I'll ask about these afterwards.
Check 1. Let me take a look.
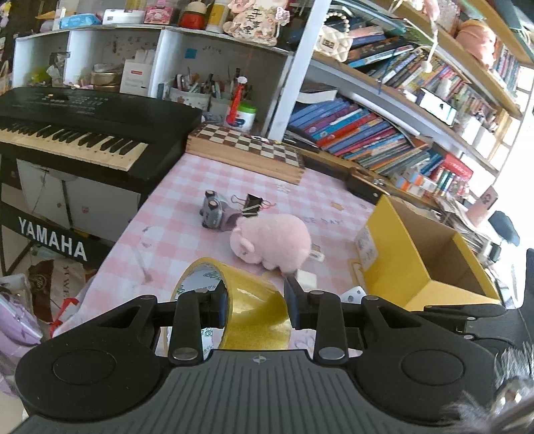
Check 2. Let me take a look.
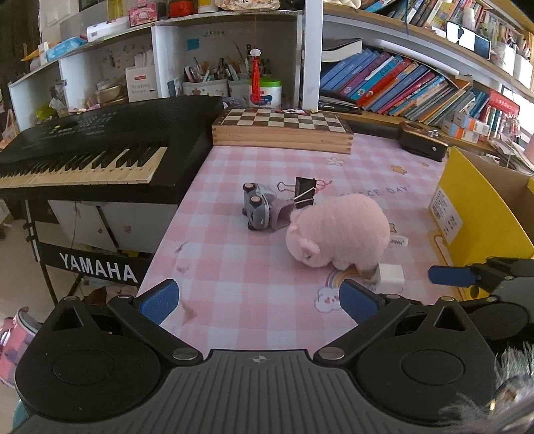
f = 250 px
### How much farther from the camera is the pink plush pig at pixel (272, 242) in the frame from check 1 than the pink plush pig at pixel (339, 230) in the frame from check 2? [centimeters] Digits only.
9.0

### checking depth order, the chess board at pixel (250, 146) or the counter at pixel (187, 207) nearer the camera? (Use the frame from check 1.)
counter

